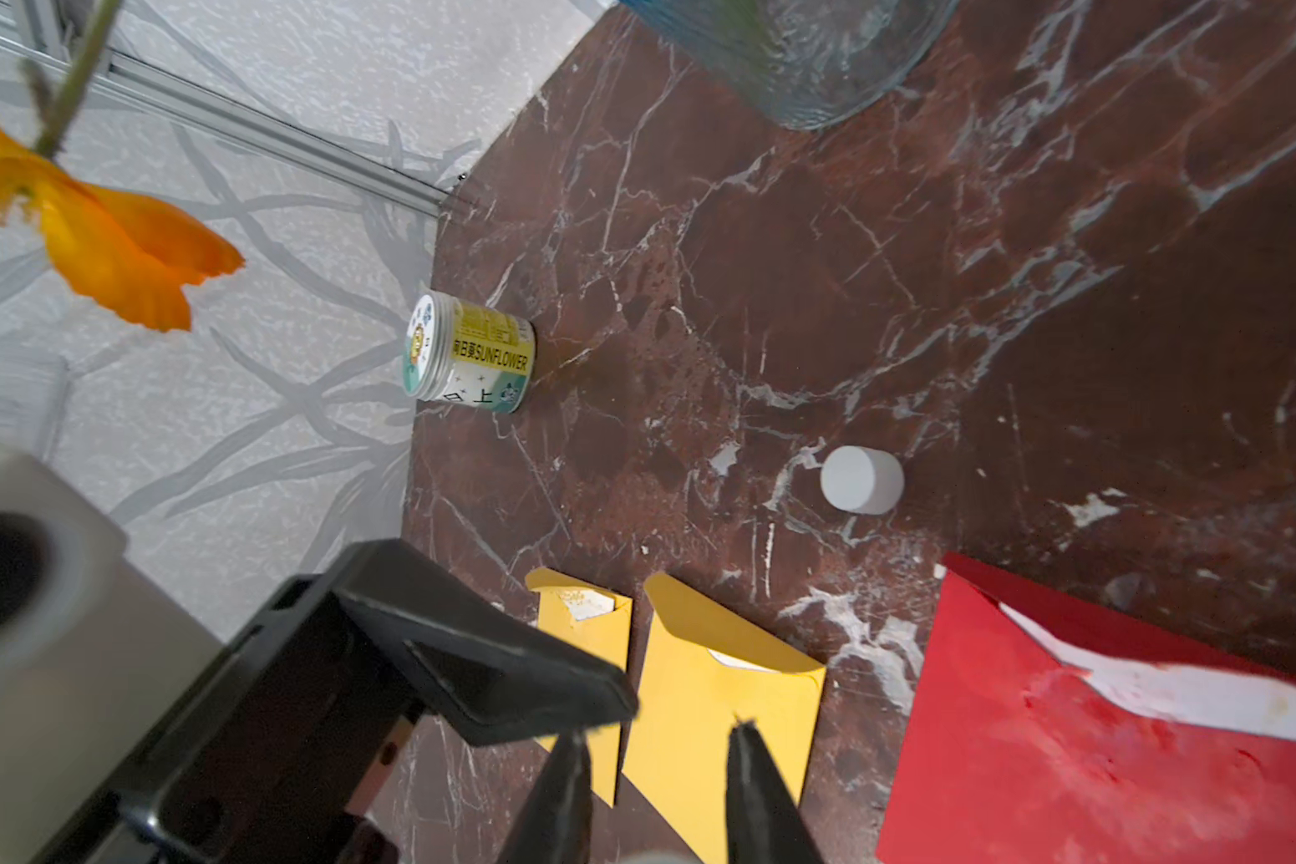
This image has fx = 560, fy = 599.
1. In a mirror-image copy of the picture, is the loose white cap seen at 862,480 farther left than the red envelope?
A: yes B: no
B: no
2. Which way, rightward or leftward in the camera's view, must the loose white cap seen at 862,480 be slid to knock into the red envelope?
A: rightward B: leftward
A: rightward
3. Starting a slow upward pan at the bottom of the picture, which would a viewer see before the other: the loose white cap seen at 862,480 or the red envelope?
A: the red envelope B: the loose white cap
A: the red envelope
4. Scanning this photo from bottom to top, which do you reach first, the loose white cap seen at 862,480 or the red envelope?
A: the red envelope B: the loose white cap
A: the red envelope
